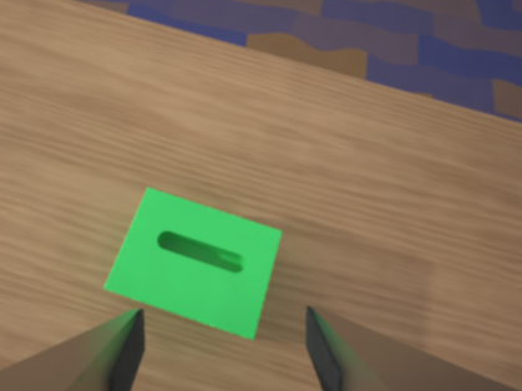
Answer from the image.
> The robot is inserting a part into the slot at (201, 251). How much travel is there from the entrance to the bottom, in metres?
0.013 meters.
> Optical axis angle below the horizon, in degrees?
69°.
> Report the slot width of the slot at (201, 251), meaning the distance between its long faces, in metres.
0.008 meters.
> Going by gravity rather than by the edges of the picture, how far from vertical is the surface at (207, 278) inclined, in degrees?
90°.
